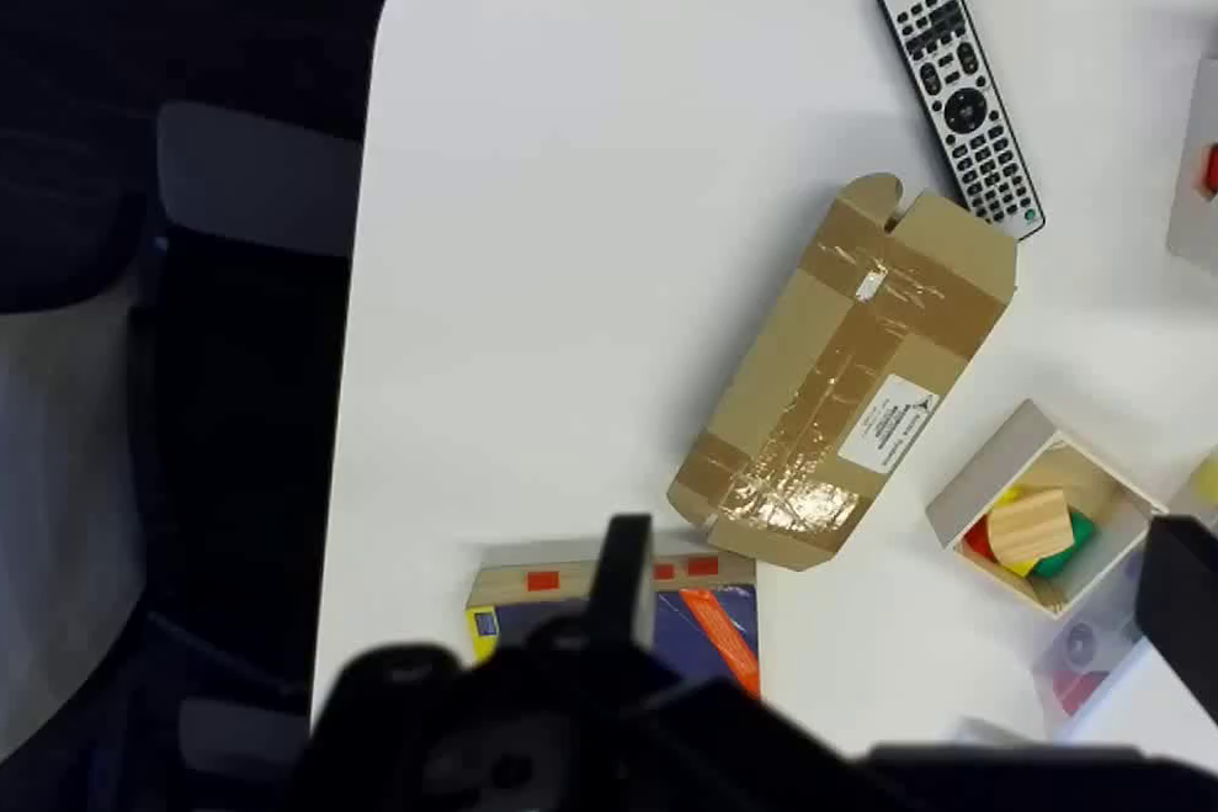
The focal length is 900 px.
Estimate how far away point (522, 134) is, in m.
0.629
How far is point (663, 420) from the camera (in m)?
0.730
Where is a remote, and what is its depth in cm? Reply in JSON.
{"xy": [983, 180], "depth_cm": 64.2}
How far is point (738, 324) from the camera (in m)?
0.699
